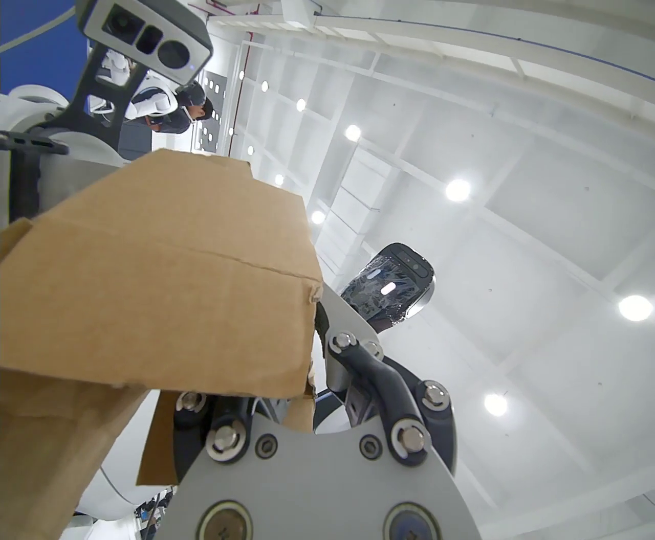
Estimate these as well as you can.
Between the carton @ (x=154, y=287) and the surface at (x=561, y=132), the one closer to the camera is the carton @ (x=154, y=287).
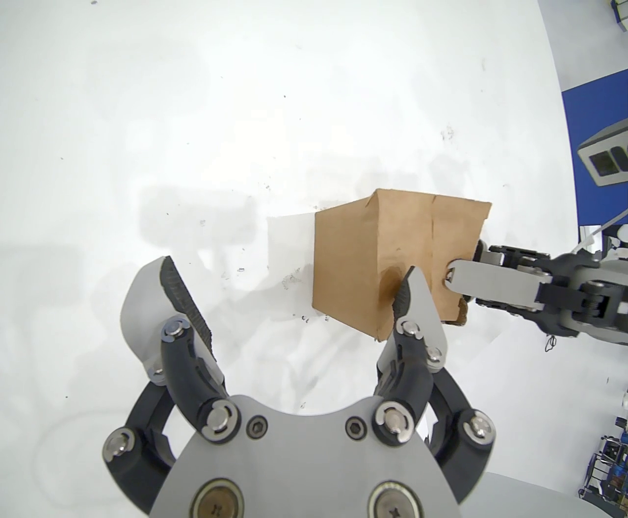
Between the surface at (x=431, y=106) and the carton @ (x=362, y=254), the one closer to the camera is the carton @ (x=362, y=254).
